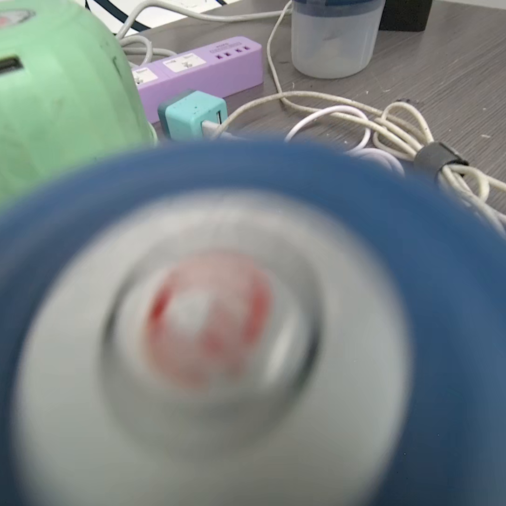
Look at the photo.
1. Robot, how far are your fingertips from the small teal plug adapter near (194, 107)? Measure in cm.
22.3
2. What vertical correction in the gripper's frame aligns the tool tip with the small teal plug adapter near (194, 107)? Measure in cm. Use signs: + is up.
8.3
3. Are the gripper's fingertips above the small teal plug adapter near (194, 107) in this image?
no
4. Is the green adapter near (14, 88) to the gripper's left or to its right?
left
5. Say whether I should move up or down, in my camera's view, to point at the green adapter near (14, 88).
up
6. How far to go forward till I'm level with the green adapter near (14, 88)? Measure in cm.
5.2
